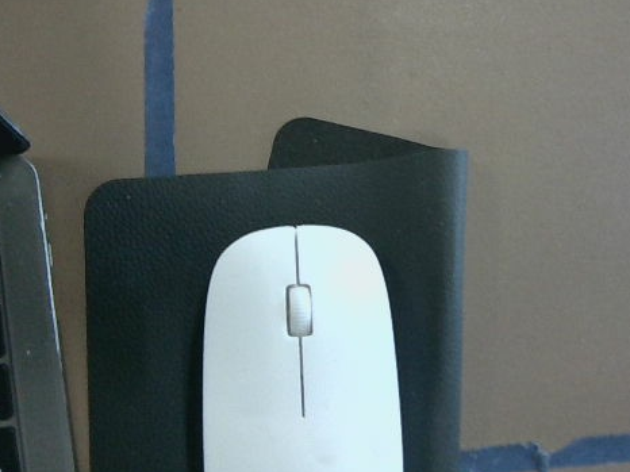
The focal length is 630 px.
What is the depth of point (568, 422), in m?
0.220
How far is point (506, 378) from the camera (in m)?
0.219
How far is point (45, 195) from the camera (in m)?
0.207
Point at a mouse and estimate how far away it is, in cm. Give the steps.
Position in the image: (299, 361)
Edge pixels: (203, 357), (395, 357)
Size in pixels = 395 - 203 = 192 px
True size ≈ 5.9 cm
Distance from the camera = focal length * true size / size in pixels = 630 * 5.9 / 192 = 19.4 cm
